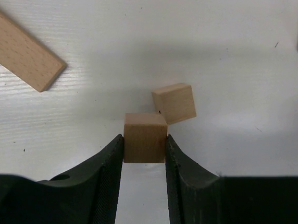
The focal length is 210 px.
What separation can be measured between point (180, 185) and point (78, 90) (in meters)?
0.144

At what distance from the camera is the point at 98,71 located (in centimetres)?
18.6

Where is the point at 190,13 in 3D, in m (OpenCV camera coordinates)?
(0.040, -0.095, 0.197)

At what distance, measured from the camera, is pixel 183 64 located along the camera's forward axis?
0.672 ft

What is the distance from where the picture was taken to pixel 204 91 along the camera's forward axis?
0.216 m

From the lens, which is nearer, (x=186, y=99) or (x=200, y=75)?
(x=186, y=99)

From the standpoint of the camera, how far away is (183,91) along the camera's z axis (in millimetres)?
179

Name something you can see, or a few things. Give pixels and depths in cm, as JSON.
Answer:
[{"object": "flat tan plank", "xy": [19, 47], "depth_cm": 15.6}, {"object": "light-tan wooden cube", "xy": [145, 136], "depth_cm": 14.1}]

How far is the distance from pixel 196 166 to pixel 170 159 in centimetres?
1.5

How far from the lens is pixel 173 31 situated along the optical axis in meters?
0.197

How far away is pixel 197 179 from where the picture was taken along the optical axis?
71mm

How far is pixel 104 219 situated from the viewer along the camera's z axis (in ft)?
0.295

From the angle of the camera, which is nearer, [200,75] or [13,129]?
[13,129]

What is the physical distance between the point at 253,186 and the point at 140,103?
0.563ft

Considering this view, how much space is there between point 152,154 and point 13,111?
0.126 meters

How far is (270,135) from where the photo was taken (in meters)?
0.248

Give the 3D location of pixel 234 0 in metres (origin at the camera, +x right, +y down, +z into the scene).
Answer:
(0.086, -0.113, 0.206)
